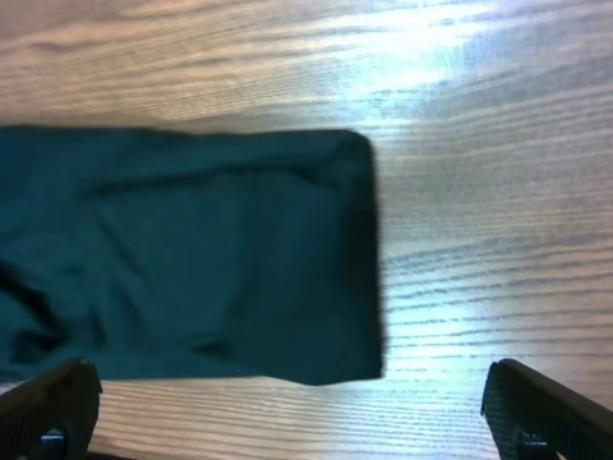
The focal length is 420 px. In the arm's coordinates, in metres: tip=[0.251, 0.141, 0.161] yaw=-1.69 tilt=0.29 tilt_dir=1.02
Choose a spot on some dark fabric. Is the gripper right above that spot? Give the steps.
Dark fabric: pixel (157, 253)
Going straight down, the gripper lands at: (368, 203)
Gap right in the image ≈ -0.153 m
Gap up in the image ≈ -0.051 m
Image right, in the arm's axes = (cos(yaw), sin(yaw)) = (cos(-1.69), sin(-1.69)) = (-0.119, -0.993)
Image up, in the arm's axes = (-sin(yaw), cos(yaw)) = (0.993, -0.119)
Move = gap right × image right + gap up × image up = -0.153 × (-0.119, -0.993) + (-0.051) × (0.993, -0.119) = (-0.032, 0.158) m
Target = tip + move = (0.251, 0.141) + (-0.032, 0.158) = (0.219, 0.299) m
Length of the move = √((-0.032)² + 0.158²) = 0.161 m
Lined up (within 0.02 m)? 0.161 ≥ 0.02, so no
